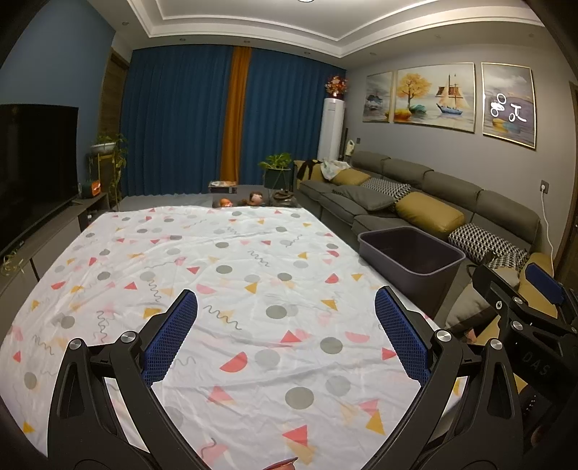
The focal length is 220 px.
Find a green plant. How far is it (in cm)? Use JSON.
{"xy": [281, 160], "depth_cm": 160.1}
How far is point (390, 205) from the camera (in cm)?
190.7
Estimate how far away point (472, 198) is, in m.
1.349
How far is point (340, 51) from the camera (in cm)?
258.6
